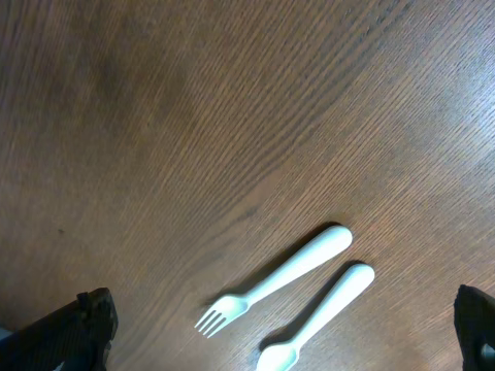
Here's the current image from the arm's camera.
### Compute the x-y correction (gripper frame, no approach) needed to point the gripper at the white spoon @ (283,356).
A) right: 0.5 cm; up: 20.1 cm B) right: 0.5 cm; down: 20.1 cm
B

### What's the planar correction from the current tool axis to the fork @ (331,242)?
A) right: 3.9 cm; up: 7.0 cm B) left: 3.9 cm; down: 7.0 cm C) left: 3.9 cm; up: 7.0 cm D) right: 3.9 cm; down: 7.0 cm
D

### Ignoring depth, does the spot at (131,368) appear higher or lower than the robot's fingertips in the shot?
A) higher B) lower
B

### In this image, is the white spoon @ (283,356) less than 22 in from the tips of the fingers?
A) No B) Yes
B

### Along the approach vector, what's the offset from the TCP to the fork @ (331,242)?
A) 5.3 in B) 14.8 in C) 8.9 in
A

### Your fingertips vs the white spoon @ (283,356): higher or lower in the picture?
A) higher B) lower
A

